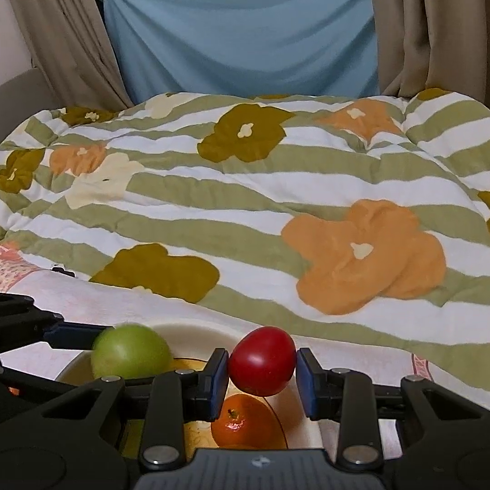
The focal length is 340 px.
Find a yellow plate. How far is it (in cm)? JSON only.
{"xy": [194, 435], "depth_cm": 20.2}
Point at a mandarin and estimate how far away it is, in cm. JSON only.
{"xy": [243, 422], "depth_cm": 17.6}
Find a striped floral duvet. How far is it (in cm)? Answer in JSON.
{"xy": [300, 187], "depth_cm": 64.5}
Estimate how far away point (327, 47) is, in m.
1.030
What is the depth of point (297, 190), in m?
0.646
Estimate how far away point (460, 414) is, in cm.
6.9
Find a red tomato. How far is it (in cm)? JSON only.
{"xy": [262, 367], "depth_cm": 13.7}
